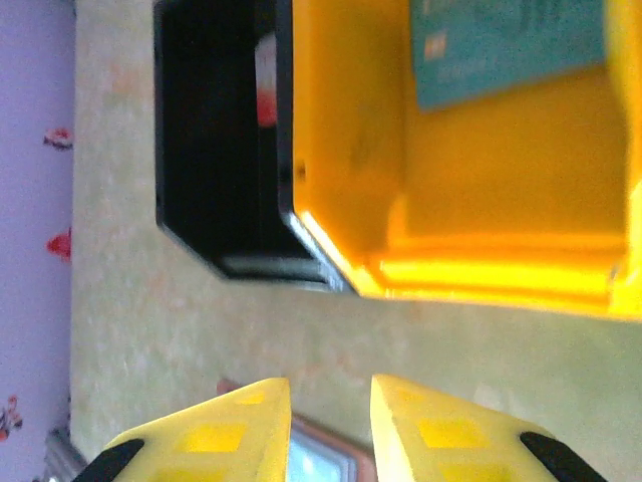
Operator: What distance separates the orange bin located at column 341, row 151 from the camera? Answer in a sentence.
Robot: The orange bin located at column 341, row 151 sits about 18 cm away.
Operator: Could you estimate how far pixel column 90, row 266 is from the camera? Answer in a sentence.
Robot: It's about 52 cm away.
Operator: depth from camera for pixel column 215, row 110
Answer in a sentence.
Robot: Its depth is about 26 cm.
Operator: From this vantage point, how far off is pixel column 478, row 88? Tell me briefly.
Robot: Looks like 18 cm.
Operator: What's the depth of pixel column 91, row 346 in this frame? Tell me briefly.
Robot: Looks like 52 cm.
